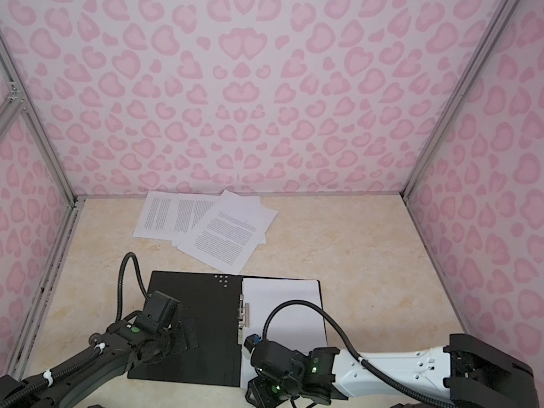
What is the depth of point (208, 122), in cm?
105.7
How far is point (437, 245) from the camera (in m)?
1.113
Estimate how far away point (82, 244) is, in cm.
111.8
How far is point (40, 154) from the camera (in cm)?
108.8
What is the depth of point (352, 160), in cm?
116.1
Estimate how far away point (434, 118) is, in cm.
104.4
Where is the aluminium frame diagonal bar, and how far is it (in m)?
(13, 104), 0.906 m
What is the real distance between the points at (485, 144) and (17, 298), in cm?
132.2
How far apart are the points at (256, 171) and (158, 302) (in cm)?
64.6
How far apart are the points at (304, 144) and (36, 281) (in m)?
0.929
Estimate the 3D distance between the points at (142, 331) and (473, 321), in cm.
89.6
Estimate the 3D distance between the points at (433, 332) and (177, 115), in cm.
91.8
